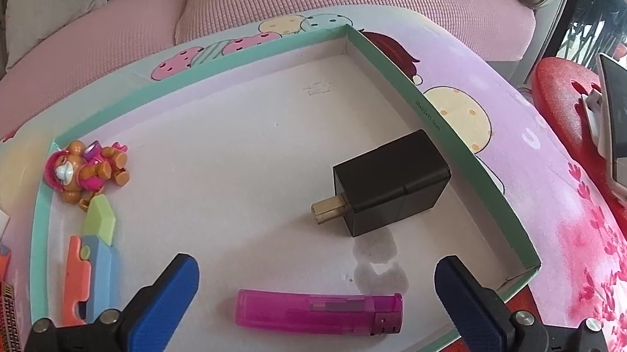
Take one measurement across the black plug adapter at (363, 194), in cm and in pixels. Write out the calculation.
Actual size ≈ 6.9 cm
Edge pixels: (314, 215), (444, 160)
Size in the image = √((444 - 314)² + (215 - 160)²) = 141 px
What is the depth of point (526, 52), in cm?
59.5
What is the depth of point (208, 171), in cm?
18.2
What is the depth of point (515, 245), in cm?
12.4
